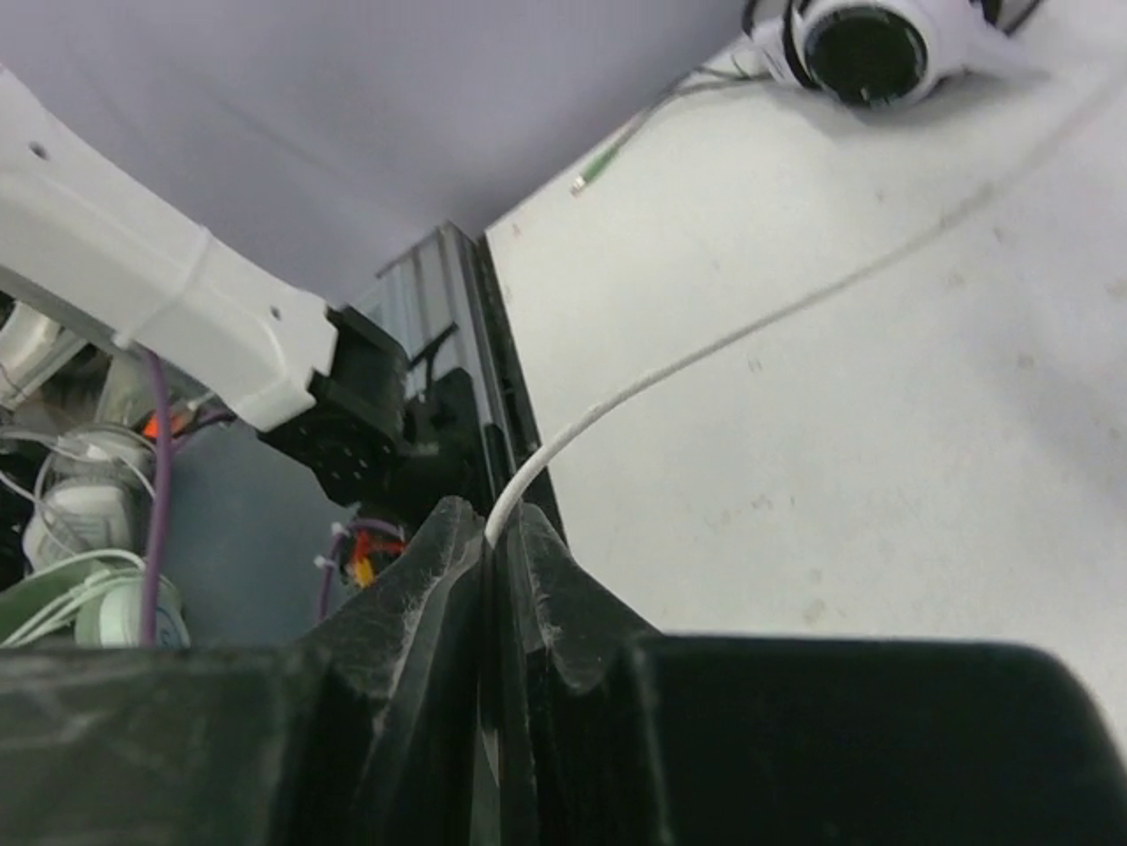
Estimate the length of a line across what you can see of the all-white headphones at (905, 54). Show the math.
True size ≈ 14.4 cm
Opposite edges: (761, 54), (1023, 54)
Apparent size = 1023 - 761 = 262 px
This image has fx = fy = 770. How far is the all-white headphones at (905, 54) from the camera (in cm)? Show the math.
Distance from the camera = focal length · true size / apparent size = 770 · 14.4 / 262 = 42.3 cm
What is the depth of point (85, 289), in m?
0.338
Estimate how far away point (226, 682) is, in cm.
3.3
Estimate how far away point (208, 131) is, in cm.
61.2
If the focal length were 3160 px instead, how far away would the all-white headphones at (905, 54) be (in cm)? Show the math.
Distance from the camera = focal length · true size / apparent size = 3160 · 14.4 / 262 = 173.7 cm
